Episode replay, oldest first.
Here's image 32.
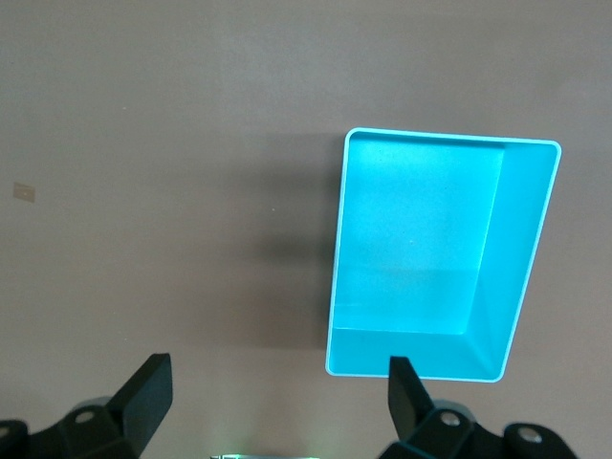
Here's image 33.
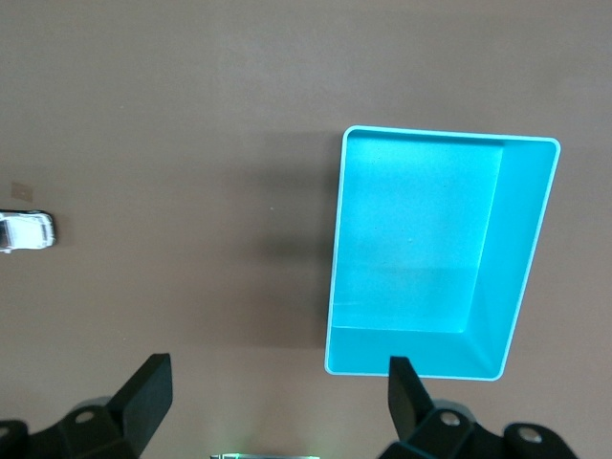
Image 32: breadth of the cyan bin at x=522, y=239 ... 10.0 inches.
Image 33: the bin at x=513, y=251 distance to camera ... 18.6 inches.
